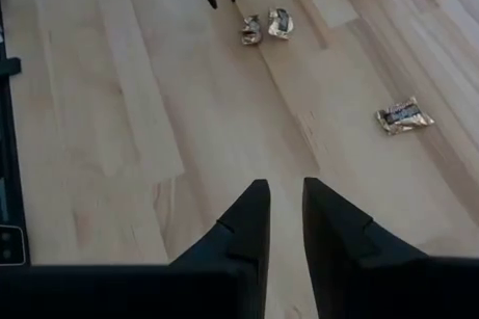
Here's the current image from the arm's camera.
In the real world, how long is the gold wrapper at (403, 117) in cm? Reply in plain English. Probably 4.5 centimetres.
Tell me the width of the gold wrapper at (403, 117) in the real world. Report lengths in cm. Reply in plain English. I'd say 3.1 centimetres.
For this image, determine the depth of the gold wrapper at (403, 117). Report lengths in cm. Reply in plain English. Roughly 36.3 centimetres.
